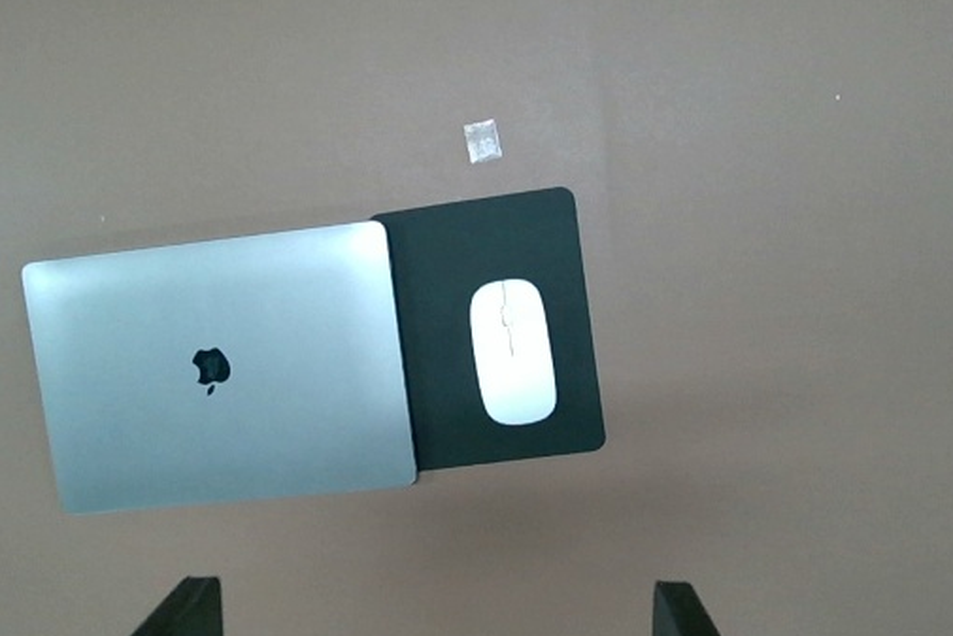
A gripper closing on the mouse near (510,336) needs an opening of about 6 centimeters.
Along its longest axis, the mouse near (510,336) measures 11 centimeters.
